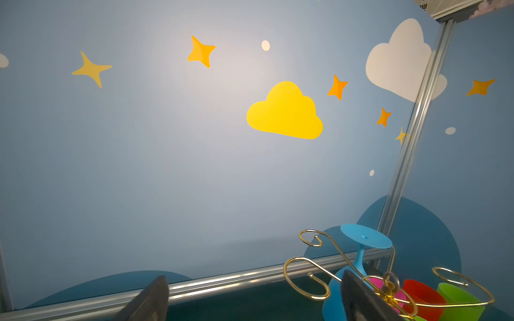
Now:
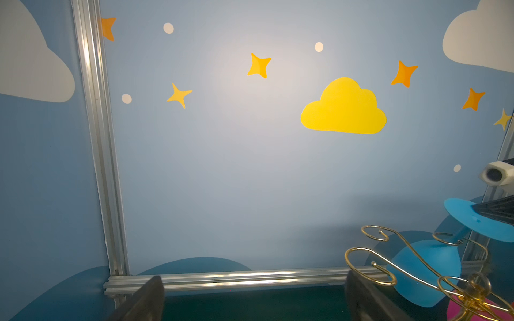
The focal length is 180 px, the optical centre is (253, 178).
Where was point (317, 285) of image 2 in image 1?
[259, 285]
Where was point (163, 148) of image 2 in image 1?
[66, 137]
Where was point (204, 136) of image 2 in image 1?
[130, 126]
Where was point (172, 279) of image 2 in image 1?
[83, 304]
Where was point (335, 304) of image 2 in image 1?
[275, 302]
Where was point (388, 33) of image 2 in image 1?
[326, 47]
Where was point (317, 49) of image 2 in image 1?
[264, 47]
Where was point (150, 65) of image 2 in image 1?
[40, 19]
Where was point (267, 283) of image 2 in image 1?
[207, 292]
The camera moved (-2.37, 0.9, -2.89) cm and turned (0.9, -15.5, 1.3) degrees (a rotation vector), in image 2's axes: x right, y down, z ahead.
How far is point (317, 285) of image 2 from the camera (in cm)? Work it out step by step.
In image 1: (259, 285)
Lens distortion: small, but non-square pixels can throw off triangulation
Depth by eye ≈ 57.1 cm
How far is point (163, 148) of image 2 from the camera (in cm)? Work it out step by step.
In image 1: (66, 137)
Lens distortion: small
With the camera's turn undone = (66, 137) rotated by (-0.9, 15.5, -1.3) degrees = (146, 151)
Shift in x = 146 − 163 = -17 px
Pixels from centre = 146 − 253 = -107 px
Depth = (focal length × move right − pixels from centre × move ahead) / shift = (180 × (-2.37) − (-107) × (-2.89)) / (-17) = (-426.6 − 309.23) / (-17) = -735.83 / (-17) = 43.3 cm
